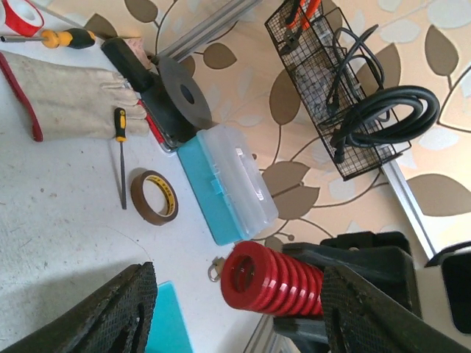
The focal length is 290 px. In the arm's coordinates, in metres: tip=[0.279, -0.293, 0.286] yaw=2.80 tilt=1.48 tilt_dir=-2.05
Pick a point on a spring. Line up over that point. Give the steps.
Spring: at (272, 279)
Where the gripper would land: left of the picture
Offset right in the picture ≈ 0.026 m
Offset up in the picture ≈ 0.017 m
Picture right, in the arm's axes = (cos(yaw), sin(yaw)) = (cos(2.80), sin(2.80)) = (-0.942, 0.335)
Picture up, in the arm's axes = (-sin(yaw), cos(yaw)) = (-0.335, -0.942)
Move = offset right × picture right + offset up × picture up = 0.026 × (-0.942, 0.335) + 0.017 × (-0.335, -0.942) = (-0.030, -0.007) m
Goal = tip + move = (0.279, -0.293) + (-0.030, -0.007) = (0.249, -0.300) m
Length of the move = √((-0.030)² + (-0.007)²) = 0.031 m
Lined up to begin with (within 0.02 m)? 0.031 ≥ 0.02, so no
